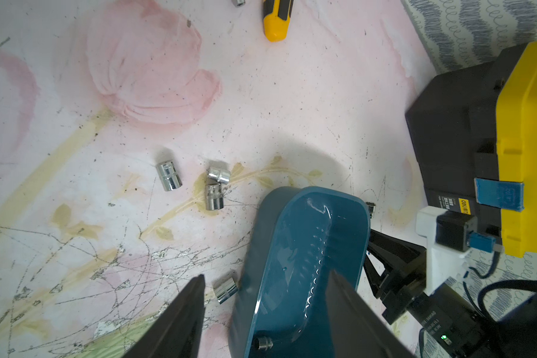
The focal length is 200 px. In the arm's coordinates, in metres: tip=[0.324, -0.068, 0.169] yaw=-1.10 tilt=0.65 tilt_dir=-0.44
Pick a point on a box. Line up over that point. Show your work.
Box: pixel (310, 257)
Spot straight below the gripper: (197, 210)
Gap right in the image ≈ 0.171 m
Gap up in the image ≈ -0.095 m
Image right, in the arm's axes = (cos(yaw), sin(yaw)) = (cos(-1.10), sin(-1.10)) = (0.454, -0.891)
Image up, in the arm's axes = (-sin(yaw), cos(yaw)) = (0.891, 0.454)
Move = gap right · image right + gap up · image up = 0.171 · (0.454, -0.891) + (-0.095) · (0.891, 0.454) = (-0.007, -0.195) m
New position = tip + move = (0.324, -0.068) + (-0.007, -0.195) = (0.317, -0.263) m
Length of the move = √((-0.007)² + (-0.195)²) = 0.195 m
Lined up before the move (within 0.02 m)? 0.195 ≥ 0.02, so no
